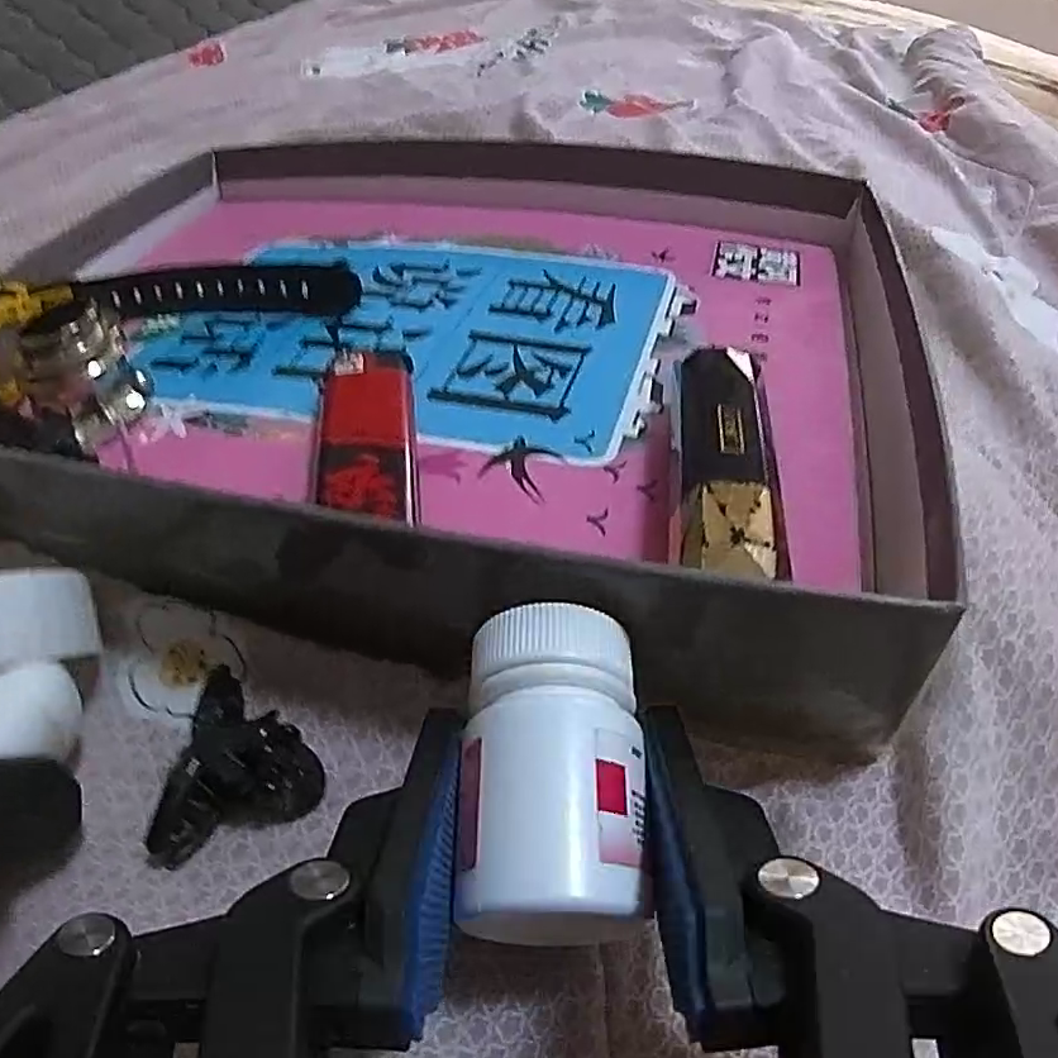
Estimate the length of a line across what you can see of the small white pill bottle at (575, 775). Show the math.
Physical size: about 2.5 cm
Endpoints: (460, 775), (644, 775)
Size in pixels = 644 - 460 = 184 px
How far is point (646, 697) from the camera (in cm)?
13.8
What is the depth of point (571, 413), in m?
0.198
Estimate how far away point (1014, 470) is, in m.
0.186
